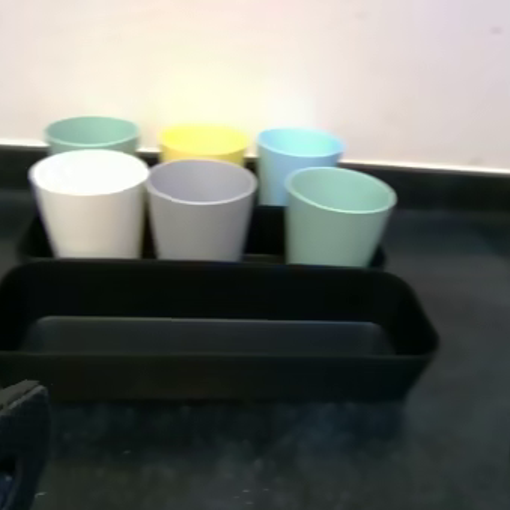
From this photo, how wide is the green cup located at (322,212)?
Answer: 7.0 centimeters.
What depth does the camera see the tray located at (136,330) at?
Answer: 33.1 centimeters.
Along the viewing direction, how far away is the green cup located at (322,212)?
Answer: 32.6 centimeters.
